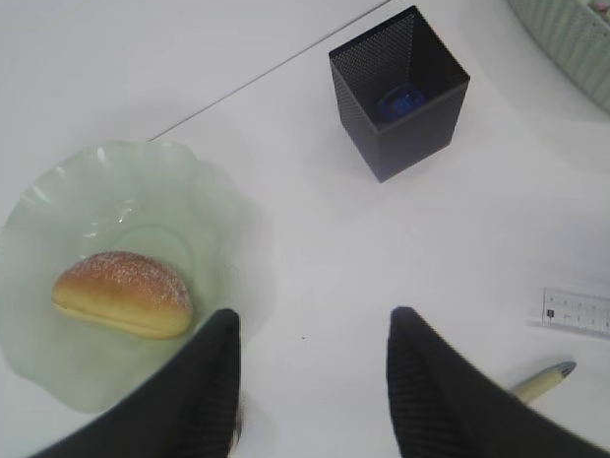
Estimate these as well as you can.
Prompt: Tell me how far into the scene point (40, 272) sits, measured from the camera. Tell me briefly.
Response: Looks like 41.9 centimeters.

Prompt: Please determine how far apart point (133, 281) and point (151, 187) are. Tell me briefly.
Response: Looks like 9.8 centimeters.

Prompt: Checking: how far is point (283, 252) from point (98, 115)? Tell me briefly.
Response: Around 24.3 centimeters.

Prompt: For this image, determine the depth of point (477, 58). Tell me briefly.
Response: Depth: 43.9 centimeters.

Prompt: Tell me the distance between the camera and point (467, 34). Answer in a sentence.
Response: The depth is 44.7 centimeters.

